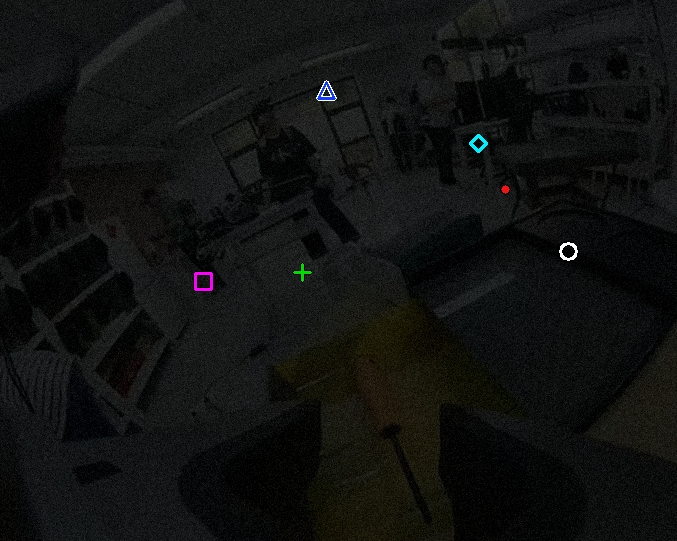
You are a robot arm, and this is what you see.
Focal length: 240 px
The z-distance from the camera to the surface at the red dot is 2.4 m.
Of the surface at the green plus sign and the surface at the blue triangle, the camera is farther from the surface at the blue triangle.
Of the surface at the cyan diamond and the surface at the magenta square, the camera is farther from the surface at the magenta square.
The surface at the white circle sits 0.2 m from the camera.
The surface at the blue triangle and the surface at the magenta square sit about 4.6 m from each other.
